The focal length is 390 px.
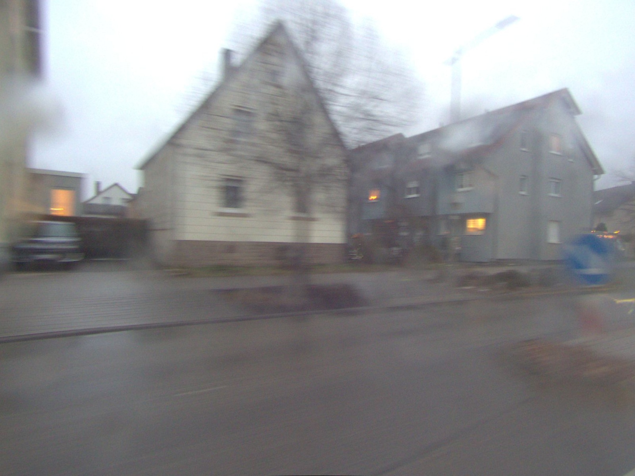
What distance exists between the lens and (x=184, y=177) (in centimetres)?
1465

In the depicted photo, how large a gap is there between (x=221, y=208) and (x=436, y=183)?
15849 mm

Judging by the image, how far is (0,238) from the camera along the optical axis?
1188cm

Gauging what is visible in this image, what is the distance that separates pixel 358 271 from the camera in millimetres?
15013

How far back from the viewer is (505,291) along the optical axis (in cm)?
1186

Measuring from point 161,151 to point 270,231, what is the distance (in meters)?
5.53

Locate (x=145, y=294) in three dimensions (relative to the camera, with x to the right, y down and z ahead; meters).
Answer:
(-3.96, 1.26, 9.03)

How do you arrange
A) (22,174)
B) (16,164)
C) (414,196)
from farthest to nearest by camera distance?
(414,196), (22,174), (16,164)

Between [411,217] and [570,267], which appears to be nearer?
[570,267]

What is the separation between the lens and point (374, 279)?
1280cm

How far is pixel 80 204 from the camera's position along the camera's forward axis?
22384mm

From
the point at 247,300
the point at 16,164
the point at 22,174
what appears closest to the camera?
the point at 247,300

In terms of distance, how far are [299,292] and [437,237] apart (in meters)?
19.6

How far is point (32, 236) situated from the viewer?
12.2 meters

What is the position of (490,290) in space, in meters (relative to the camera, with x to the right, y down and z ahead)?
(5.32, 1.54, 11.93)

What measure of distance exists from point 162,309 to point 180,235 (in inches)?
280

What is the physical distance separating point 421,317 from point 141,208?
58.1 ft

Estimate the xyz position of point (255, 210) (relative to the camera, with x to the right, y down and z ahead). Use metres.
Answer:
(-2.56, -1.11, 16.22)

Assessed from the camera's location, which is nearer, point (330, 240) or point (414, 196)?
point (330, 240)

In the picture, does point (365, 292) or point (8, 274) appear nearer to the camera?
point (365, 292)

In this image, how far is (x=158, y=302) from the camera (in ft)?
27.6

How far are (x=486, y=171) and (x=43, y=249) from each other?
72.7 feet

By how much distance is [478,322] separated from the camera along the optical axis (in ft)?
24.1
